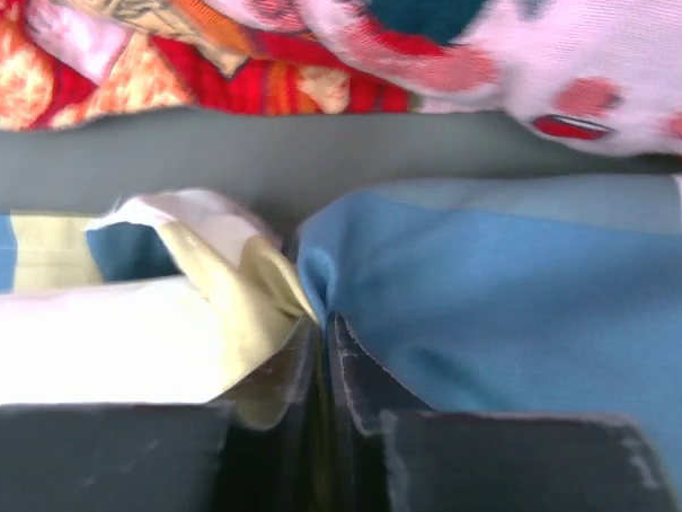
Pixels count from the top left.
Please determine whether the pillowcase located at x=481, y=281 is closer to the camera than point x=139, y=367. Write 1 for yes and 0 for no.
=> 0
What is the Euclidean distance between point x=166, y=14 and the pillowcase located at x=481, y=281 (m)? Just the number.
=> 0.17
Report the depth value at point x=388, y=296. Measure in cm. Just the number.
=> 17
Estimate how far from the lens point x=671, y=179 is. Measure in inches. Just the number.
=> 7
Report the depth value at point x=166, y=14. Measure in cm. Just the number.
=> 18
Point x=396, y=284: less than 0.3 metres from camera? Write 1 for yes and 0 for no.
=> 1
